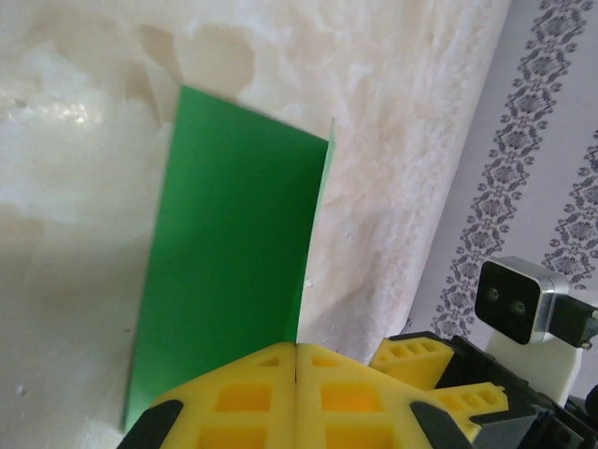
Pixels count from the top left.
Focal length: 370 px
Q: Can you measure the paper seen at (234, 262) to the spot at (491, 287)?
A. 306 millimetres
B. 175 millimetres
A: B
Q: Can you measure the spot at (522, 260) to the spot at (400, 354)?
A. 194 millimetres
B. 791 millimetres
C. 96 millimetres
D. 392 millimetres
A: C
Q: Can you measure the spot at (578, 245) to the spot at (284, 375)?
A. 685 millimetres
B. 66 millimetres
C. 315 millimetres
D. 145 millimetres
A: A
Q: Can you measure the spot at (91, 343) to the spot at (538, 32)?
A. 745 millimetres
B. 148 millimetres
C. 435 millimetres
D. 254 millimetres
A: A
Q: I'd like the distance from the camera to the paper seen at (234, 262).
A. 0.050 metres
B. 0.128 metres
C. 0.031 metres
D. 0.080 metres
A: B
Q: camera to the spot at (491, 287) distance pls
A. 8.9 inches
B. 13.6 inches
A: A
